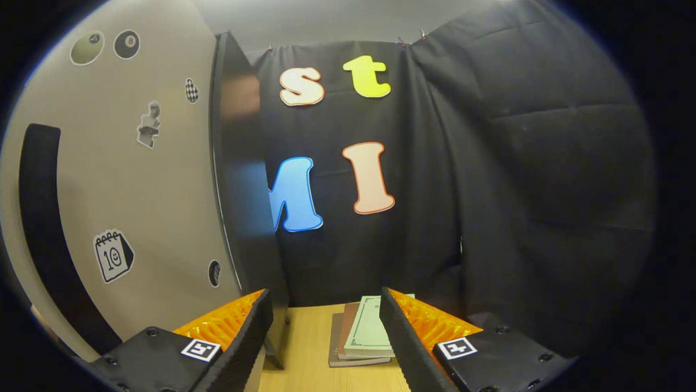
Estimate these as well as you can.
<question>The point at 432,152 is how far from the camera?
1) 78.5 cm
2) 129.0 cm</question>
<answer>1</answer>
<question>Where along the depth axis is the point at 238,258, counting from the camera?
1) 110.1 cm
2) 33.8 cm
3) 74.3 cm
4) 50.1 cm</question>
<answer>2</answer>
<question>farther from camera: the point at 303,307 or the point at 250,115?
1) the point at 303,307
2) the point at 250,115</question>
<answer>1</answer>
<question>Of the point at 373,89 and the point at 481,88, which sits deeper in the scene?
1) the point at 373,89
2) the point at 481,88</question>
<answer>1</answer>
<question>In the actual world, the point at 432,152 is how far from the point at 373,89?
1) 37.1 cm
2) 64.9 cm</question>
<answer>1</answer>
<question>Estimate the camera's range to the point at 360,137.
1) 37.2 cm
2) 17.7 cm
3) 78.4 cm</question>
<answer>3</answer>
